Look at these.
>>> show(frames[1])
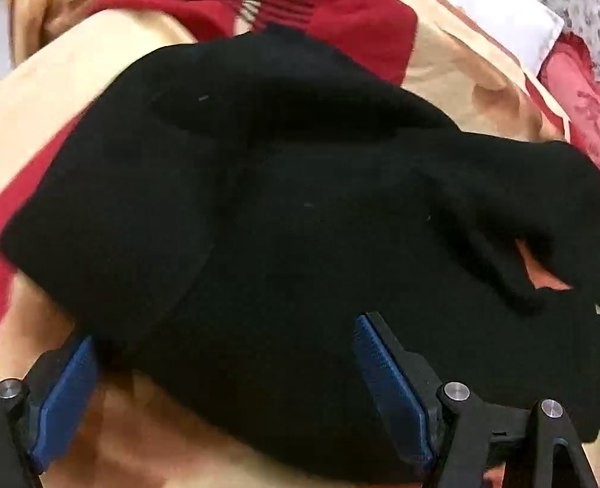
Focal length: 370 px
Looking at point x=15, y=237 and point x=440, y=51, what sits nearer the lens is point x=15, y=237.
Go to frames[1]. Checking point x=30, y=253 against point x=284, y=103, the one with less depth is point x=30, y=253.
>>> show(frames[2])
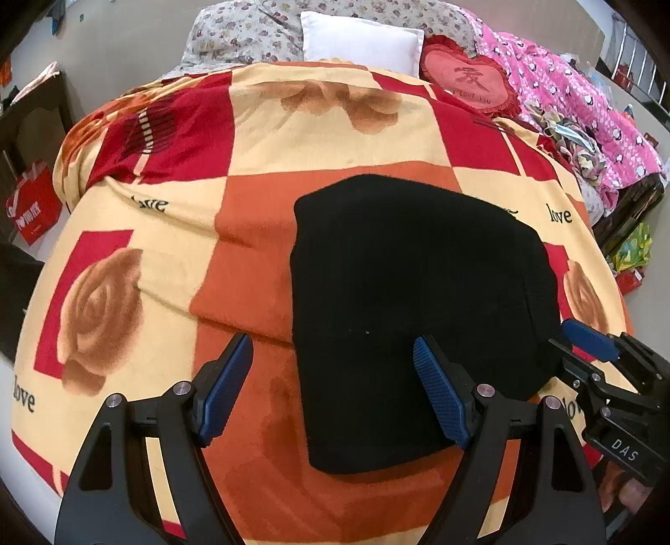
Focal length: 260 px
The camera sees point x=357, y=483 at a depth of 4 inches.
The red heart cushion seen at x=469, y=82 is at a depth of 24 inches.
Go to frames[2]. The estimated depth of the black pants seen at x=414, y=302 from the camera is 5 inches.
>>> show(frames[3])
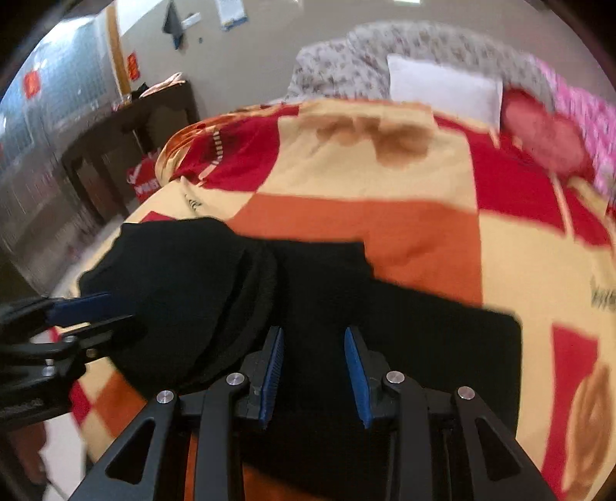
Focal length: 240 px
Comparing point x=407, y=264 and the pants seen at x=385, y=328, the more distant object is point x=407, y=264.
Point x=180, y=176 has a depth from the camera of 14 inches.
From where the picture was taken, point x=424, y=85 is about 19 inches away.
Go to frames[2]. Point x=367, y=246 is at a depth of 5 inches.
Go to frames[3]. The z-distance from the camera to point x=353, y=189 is 10 inches.
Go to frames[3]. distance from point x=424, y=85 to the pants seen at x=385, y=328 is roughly 31 inches
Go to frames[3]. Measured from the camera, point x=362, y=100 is 15 inches away.
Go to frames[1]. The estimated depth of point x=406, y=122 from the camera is 8 inches.
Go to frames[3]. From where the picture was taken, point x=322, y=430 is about 4 inches away.
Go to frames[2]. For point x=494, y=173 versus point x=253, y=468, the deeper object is point x=494, y=173.
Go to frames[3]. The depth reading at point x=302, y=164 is 11 inches.
